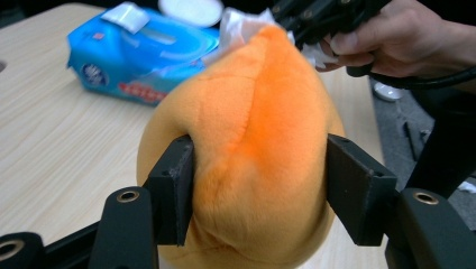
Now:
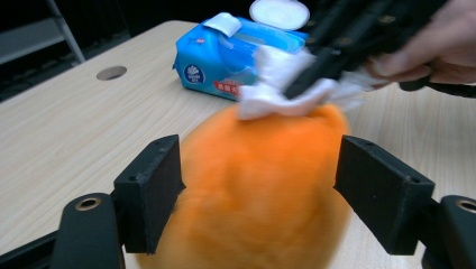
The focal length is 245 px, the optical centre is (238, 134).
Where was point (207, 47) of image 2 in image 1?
[107, 44]
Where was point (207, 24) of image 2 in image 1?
[106, 16]
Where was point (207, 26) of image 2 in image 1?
[106, 19]
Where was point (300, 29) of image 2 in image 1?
[214, 26]
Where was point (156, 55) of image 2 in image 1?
[50, 47]
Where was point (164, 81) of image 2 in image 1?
[59, 81]
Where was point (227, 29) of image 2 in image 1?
[131, 24]
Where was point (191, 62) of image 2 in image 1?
[89, 61]
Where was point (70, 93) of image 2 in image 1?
out of view
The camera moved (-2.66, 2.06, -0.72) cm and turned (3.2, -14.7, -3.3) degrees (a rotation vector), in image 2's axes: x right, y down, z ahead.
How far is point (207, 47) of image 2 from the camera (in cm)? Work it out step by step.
In image 1: (107, 44)
Lens distortion: small
Without the rotation = (107, 44) rotated by (-3.2, 14.7, 3.3) degrees = (185, 62)
Shift in x = 185 - 207 = -22 px
Pixels from centre = 185 - 238 = -53 px
Depth = (focal length · move right - pixels from centre · move ahead) / shift = (245 · (-2.66) - (-53) · (-0.72)) / (-22) = (-651.7 - 38.16) / (-22) = -689.86 / (-22) = 31.4 cm
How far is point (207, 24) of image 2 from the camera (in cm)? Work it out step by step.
In image 1: (106, 16)
Lens distortion: small
Without the rotation = (106, 16) rotated by (-3.2, 14.7, 3.3) degrees = (186, 37)
Shift in x = 186 - 207 = -21 px
Pixels from centre = 186 - 238 = -52 px
Depth = (focal length · move right - pixels from centre · move ahead) / shift = (245 · (-2.66) - (-52) · (-0.72)) / (-21) = (-651.7 - 37.44) / (-21) = -689.14 / (-21) = 32.8 cm
